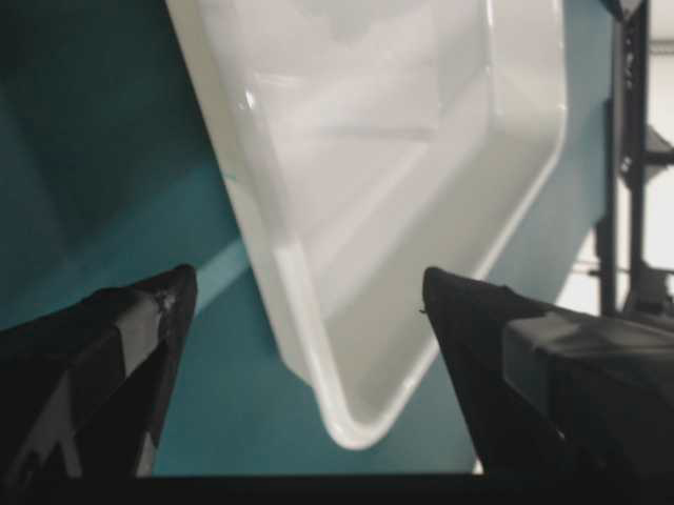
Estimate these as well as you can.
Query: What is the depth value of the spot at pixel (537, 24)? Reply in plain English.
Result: Close to 39.9cm.
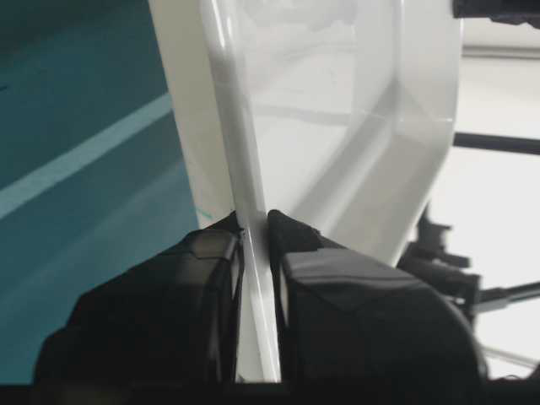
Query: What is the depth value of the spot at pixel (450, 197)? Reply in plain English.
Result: Close to 147.8cm.
